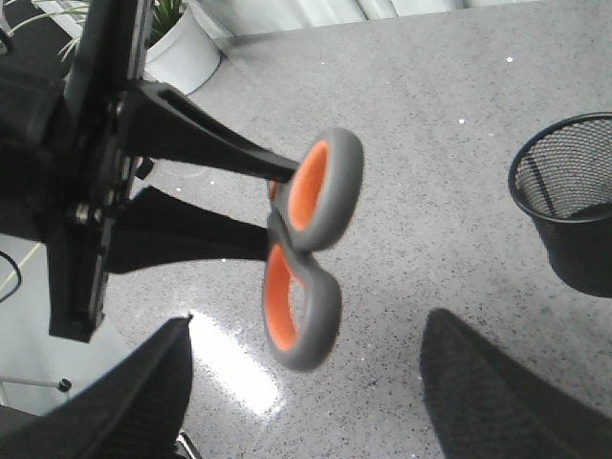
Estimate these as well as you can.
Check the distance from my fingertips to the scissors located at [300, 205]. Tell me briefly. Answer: Around 0.06 m to the scissors located at [300, 205].
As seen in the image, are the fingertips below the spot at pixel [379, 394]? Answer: No.
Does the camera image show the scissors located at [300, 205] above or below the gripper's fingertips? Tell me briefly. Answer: In the camera image, the scissors located at [300, 205] is above the gripper's fingertips.
